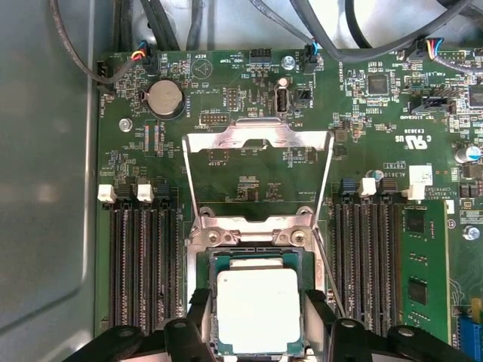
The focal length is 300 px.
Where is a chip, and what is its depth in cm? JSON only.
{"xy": [378, 87], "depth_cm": 17.2}
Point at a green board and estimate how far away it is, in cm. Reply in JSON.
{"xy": [389, 139], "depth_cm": 17.0}
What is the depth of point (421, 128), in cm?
17.0
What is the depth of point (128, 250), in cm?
16.6
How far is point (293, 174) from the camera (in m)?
0.169
